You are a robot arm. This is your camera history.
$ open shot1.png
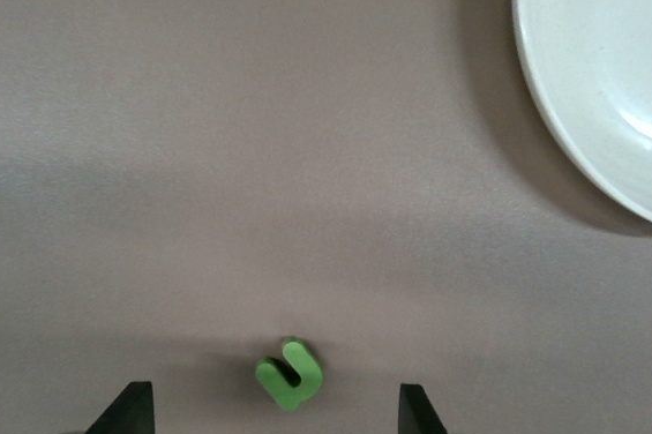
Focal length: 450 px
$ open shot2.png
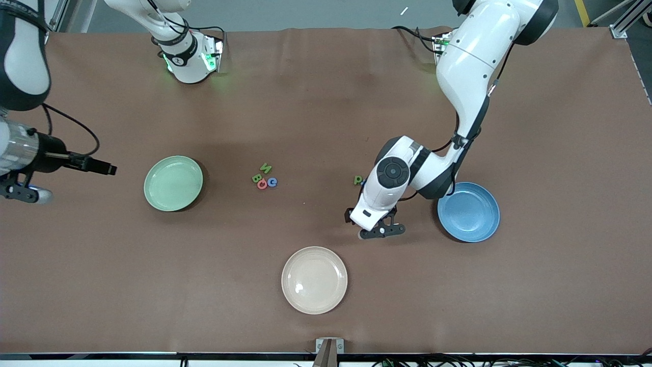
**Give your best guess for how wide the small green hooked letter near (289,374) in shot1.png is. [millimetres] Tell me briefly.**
About 25 millimetres, judging by the image.

